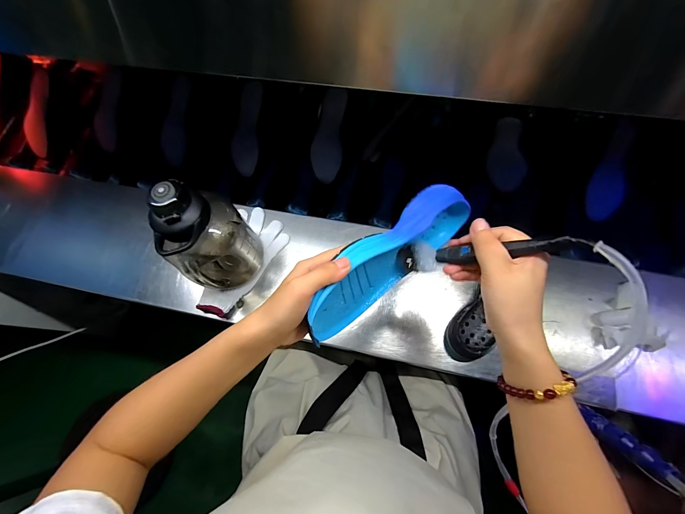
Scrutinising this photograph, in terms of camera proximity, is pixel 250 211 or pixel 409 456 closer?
pixel 409 456

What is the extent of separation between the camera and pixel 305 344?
1.930 ft

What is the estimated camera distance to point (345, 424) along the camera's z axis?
392 millimetres

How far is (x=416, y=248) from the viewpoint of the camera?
331 mm

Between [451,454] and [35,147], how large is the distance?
119.3 cm

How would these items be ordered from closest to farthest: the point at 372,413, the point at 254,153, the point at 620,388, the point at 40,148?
the point at 372,413 → the point at 620,388 → the point at 254,153 → the point at 40,148

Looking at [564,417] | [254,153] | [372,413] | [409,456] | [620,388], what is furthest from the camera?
[254,153]

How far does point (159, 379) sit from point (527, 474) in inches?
13.77

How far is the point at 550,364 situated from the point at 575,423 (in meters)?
0.06

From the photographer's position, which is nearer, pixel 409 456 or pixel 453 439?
pixel 409 456

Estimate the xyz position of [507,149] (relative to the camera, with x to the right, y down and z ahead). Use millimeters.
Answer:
(339, -220, 608)

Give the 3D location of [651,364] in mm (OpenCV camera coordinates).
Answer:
(498, 173, 479)

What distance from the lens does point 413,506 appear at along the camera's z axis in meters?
0.23

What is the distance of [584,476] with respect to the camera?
0.784 ft

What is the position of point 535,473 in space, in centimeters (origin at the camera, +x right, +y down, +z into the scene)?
(17.1, 19.1, 26.3)

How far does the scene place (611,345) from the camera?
1.578ft

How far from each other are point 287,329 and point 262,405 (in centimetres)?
30.3

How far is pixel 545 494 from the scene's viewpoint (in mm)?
254

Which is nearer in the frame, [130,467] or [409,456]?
[130,467]

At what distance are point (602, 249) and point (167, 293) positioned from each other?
0.63 m

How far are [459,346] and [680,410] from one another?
0.35m

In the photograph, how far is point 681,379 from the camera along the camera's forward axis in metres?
0.47

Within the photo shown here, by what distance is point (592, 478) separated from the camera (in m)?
0.24
